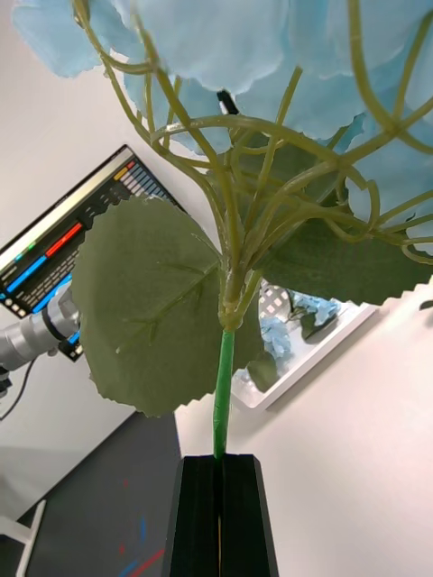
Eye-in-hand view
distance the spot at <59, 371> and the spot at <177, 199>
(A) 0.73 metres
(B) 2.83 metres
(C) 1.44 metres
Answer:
C
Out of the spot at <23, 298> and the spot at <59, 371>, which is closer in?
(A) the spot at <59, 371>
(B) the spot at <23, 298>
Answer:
B
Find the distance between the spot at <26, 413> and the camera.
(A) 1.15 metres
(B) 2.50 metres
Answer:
B
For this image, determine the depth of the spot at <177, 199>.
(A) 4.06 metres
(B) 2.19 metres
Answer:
B
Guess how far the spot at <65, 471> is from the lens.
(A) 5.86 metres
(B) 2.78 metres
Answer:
B
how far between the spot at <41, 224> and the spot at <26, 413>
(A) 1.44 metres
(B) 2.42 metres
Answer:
A
